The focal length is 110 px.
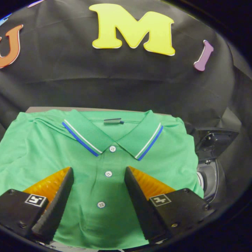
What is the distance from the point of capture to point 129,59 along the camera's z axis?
0.445 metres

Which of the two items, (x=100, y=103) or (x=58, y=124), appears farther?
(x=100, y=103)

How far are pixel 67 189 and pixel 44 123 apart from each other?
13.0 cm

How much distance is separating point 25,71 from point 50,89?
208 mm

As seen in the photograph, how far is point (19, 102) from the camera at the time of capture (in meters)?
0.472

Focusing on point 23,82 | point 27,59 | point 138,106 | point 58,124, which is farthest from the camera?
point 138,106

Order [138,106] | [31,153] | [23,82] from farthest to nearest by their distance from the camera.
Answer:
[138,106], [23,82], [31,153]

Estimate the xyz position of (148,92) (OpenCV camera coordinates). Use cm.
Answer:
(14.4, -22.9, 63.5)

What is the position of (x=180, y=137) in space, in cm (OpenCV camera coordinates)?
(9.7, 2.1, 17.9)

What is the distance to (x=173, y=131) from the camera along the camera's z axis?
0.189 metres

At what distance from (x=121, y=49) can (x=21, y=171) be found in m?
0.571

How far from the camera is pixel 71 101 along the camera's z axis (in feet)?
1.936

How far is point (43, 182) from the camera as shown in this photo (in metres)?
0.075

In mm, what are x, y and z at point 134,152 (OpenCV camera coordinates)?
(12, 40, 146)

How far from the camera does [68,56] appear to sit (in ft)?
1.188

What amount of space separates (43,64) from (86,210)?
632 mm

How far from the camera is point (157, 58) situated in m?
0.457

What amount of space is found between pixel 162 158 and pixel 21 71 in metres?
0.727

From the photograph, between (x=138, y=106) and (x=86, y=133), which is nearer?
(x=86, y=133)

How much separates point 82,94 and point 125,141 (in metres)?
0.525

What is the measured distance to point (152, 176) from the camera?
0.126 m

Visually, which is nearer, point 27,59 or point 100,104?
point 27,59

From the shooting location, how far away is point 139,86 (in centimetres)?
59.2
